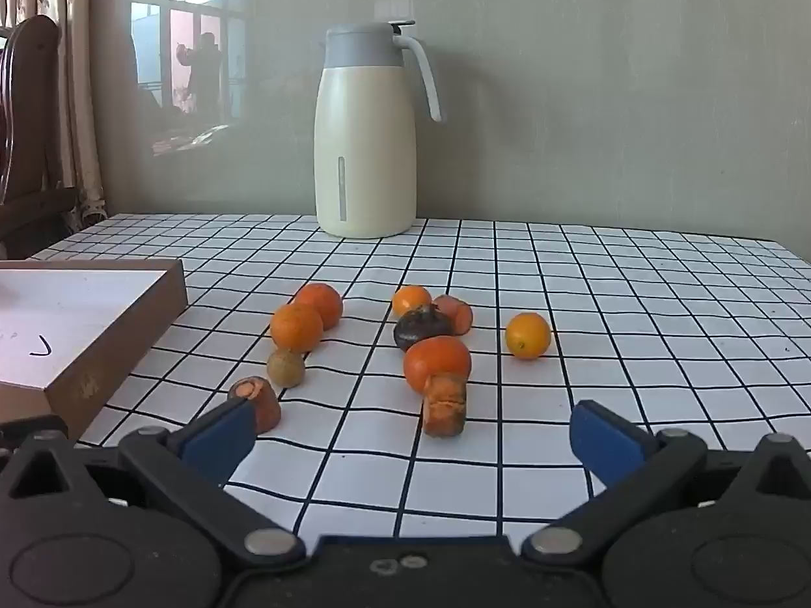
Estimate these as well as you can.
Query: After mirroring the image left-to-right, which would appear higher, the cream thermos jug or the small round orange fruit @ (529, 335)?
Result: the cream thermos jug
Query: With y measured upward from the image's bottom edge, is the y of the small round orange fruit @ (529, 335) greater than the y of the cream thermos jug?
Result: no
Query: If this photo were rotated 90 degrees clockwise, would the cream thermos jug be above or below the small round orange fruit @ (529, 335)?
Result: above
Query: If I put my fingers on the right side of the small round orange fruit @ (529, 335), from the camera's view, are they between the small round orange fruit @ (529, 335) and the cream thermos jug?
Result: no
